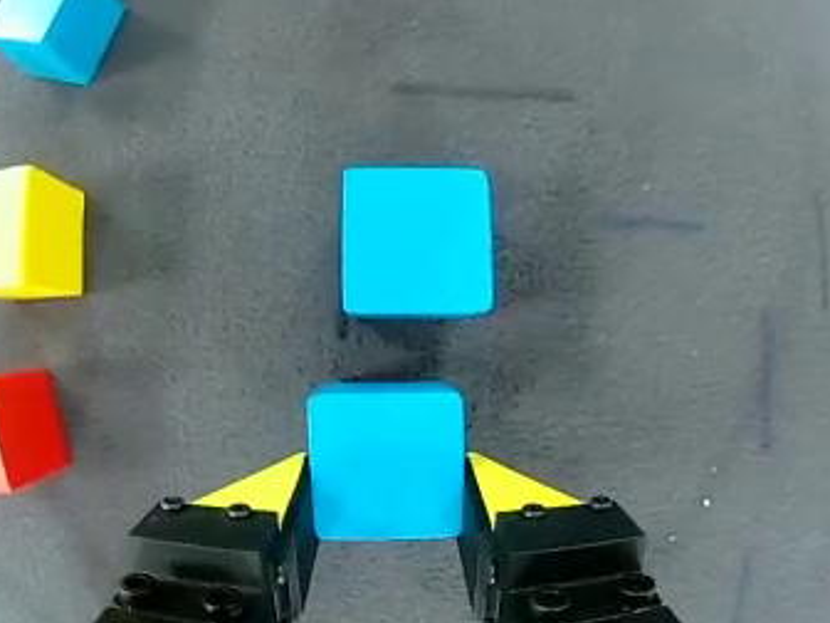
1. Which way would a fan aimed from the yellow cube at (13, 250) at the blue cube at (386, 443) push the air, left or right as seen by the camera?
right
2. Would a left-to-right scan of this photo reach the yellow cube at (13, 250) before the blue cube at (386, 443)?
yes
